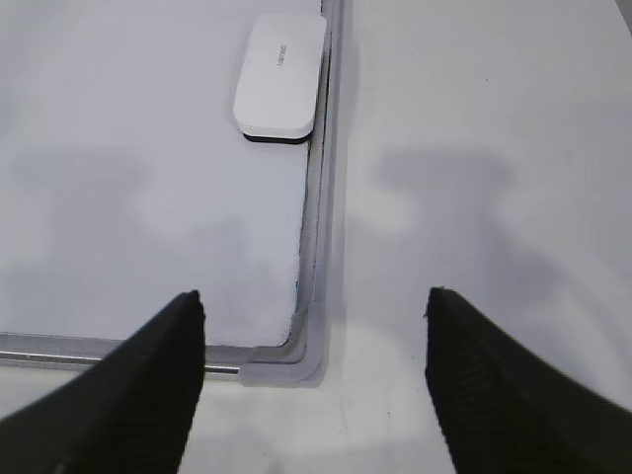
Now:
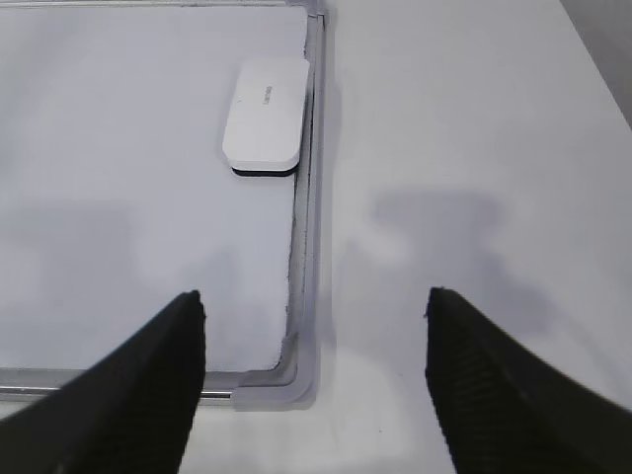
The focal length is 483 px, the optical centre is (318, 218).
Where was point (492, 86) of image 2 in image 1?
[520, 52]
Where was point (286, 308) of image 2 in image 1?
[296, 284]
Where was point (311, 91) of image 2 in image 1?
[328, 52]
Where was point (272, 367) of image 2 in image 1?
[280, 344]
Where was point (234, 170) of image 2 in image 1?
[245, 135]
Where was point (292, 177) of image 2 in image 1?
[306, 145]
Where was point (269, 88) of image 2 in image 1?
[283, 47]
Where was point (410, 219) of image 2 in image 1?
[427, 194]
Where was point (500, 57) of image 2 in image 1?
[530, 20]
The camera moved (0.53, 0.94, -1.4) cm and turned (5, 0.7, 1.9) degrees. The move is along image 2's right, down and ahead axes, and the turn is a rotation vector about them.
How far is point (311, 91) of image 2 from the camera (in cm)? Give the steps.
In image 1: (328, 52)
Lens distortion: small
Without the rotation = (328, 52) rotated by (-5, -0.7, -1.9) degrees = (317, 98)
Shift in y = 98 - 91 = 7 px, too small to triangulate
Depth by eye: about 44.9 cm
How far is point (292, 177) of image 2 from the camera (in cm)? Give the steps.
In image 1: (306, 145)
Lens distortion: small
Without the rotation = (306, 145) rotated by (-5, -0.7, -1.9) degrees = (299, 188)
Shift in y = 188 - 177 = 11 px
Pixels from centre = 188 - 218 = -30 px
Depth = (focal length * move down - pixels from centre * move ahead) / shift = (483 * 0.94 - (-30) * (-1.4)) / 11 = (454.02 - 42) / 11 = 412.02 / 11 = 37.5 cm
